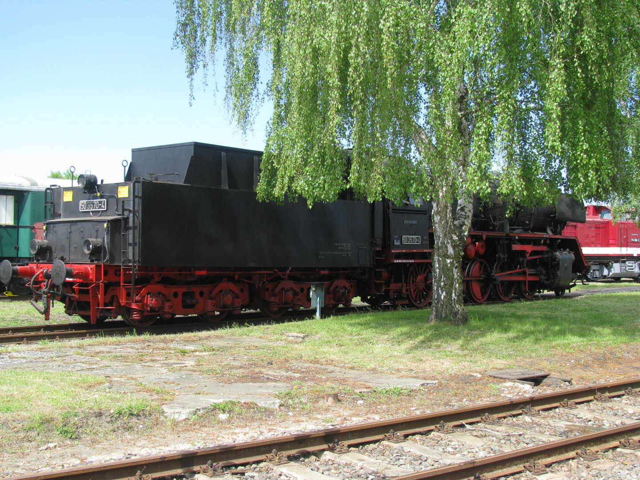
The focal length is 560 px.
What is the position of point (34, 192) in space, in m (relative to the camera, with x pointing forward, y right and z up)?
(16.41, -8.30, 1.39)

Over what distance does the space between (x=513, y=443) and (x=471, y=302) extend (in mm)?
11588

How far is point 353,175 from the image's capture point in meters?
9.04

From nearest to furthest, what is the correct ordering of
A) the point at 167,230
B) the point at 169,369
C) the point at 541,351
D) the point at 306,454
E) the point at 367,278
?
the point at 306,454 < the point at 169,369 < the point at 541,351 < the point at 167,230 < the point at 367,278

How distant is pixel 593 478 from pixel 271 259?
837 cm

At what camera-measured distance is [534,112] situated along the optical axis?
9.03 meters

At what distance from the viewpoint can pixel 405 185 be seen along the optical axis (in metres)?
8.94

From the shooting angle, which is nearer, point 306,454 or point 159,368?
point 306,454

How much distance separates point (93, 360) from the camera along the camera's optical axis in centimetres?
766

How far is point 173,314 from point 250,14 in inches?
236

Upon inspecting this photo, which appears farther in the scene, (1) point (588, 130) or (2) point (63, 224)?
(2) point (63, 224)

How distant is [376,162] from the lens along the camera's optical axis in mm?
8906

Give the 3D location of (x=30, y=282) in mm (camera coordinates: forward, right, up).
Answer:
(10625, -5450, -809)

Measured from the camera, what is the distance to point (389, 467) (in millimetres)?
4227

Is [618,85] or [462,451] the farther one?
[618,85]

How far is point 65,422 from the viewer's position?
15.6 ft

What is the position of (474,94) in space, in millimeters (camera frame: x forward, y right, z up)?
(8820, 2410, 2285)

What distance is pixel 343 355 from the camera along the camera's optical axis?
8406 mm

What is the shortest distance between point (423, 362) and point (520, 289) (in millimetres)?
10834

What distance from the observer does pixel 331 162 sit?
9.49m

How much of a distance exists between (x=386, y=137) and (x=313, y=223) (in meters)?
4.04

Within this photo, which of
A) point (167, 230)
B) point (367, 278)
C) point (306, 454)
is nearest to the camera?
point (306, 454)

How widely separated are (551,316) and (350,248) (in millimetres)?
4670
